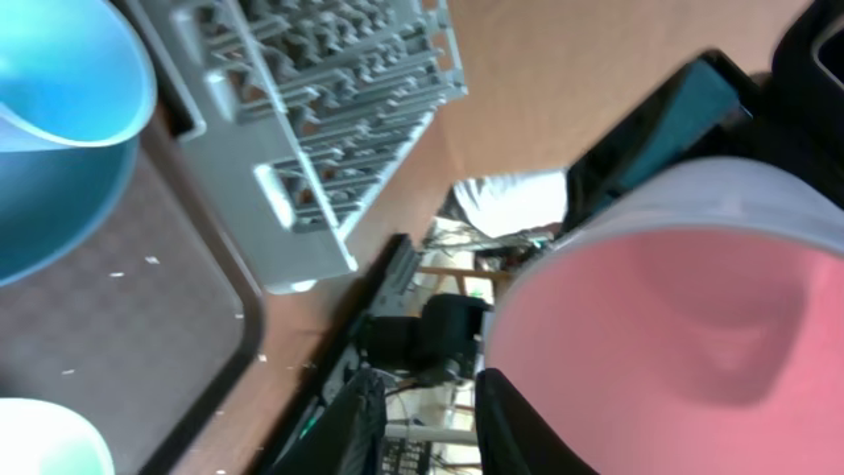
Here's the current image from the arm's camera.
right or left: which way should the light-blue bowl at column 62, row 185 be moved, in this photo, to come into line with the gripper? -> right
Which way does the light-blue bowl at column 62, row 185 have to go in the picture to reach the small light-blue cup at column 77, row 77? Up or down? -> up
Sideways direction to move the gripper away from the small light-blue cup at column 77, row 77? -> right
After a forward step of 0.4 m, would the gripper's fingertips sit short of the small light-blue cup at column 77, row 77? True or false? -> false
